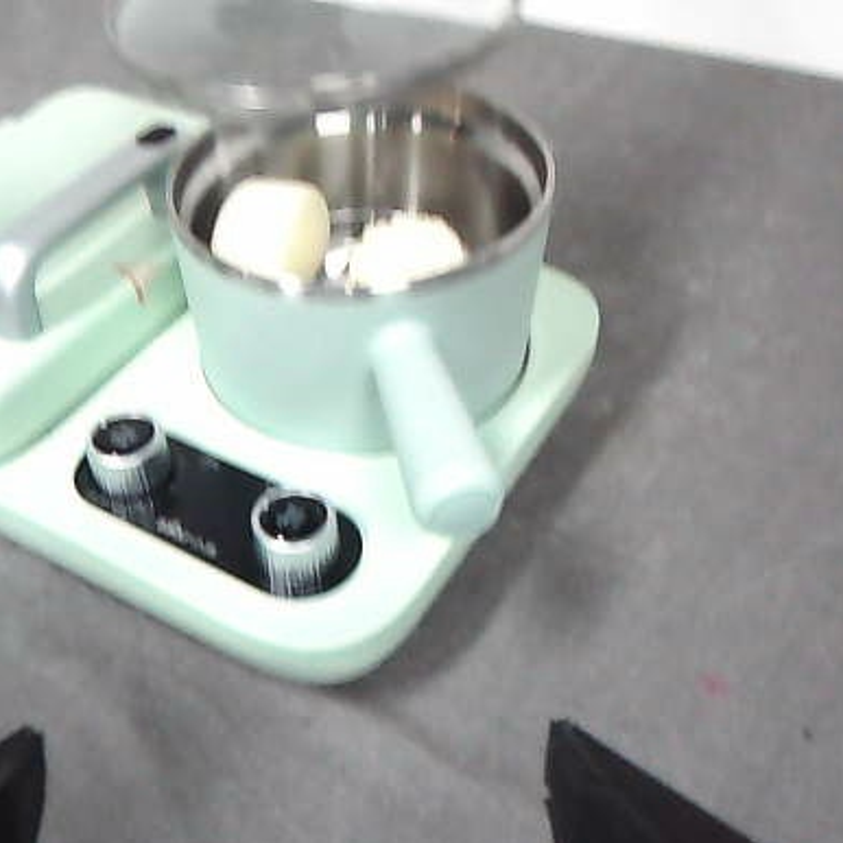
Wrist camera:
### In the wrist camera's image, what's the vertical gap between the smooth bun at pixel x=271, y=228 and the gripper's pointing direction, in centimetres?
up 3.7 cm

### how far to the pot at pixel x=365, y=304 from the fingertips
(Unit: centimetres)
25.8 cm

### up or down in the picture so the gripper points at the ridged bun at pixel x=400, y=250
up

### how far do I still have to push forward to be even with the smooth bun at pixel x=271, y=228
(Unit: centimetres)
33.0 cm

